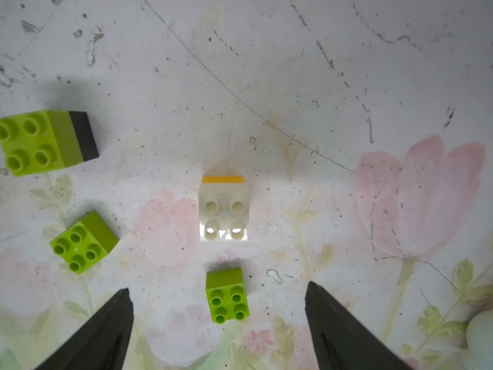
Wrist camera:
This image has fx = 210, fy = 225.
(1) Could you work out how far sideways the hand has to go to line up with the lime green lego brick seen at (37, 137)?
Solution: Left: 10.4 centimetres
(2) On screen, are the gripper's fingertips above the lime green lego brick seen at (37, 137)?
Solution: No
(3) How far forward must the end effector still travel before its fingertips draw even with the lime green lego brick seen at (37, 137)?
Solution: 5.2 centimetres
